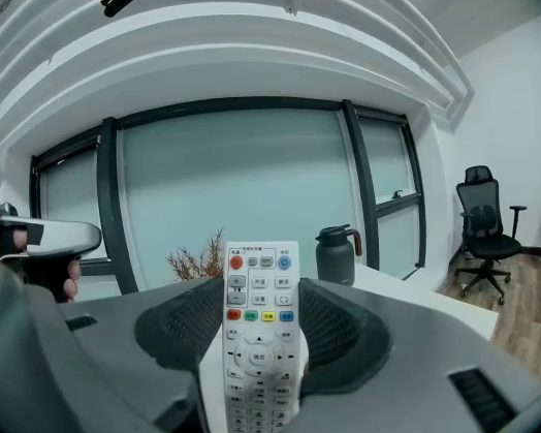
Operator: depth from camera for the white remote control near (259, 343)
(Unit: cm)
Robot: 8.5 cm
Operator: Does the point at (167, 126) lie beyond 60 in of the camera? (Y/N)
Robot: N
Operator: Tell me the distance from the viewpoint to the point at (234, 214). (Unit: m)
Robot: 0.899 m
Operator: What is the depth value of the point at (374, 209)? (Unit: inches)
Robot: 41.3 in
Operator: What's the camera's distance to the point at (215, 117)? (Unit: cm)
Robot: 83.6 cm
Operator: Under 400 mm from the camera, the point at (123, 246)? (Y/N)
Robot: N
